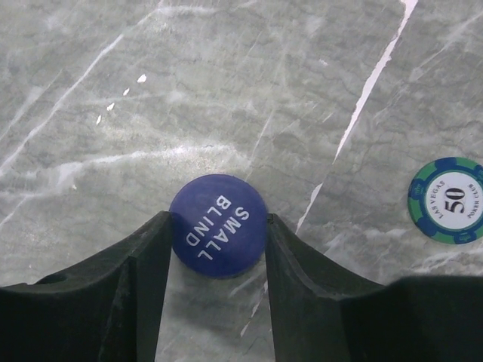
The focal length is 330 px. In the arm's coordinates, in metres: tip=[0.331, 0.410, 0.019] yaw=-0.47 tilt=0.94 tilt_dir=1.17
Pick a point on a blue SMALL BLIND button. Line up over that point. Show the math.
Blue SMALL BLIND button: pixel (219, 237)
Where the gripper would land: (218, 220)
Error right in the image ≈ 0.000 m
Error up in the image ≈ -0.008 m
Image right, in the arm's axes = (cos(yaw), sin(yaw)) = (cos(-0.47), sin(-0.47)) = (0.892, -0.453)
Image up, in the arm's axes = (-sin(yaw), cos(yaw)) = (0.453, 0.892)
Move = error right × image right + error up × image up = 0.000 × (0.892, -0.453) + (-0.008) × (0.453, 0.892) = (-0.004, -0.007) m
Goal = tip + move = (0.331, 0.410) + (-0.004, -0.007) = (0.327, 0.403) m
Distance to move = √((-0.004)² + (-0.007)²) = 0.008 m
Already lined up (within 0.02 m)? 0.008 < 0.02, so yes
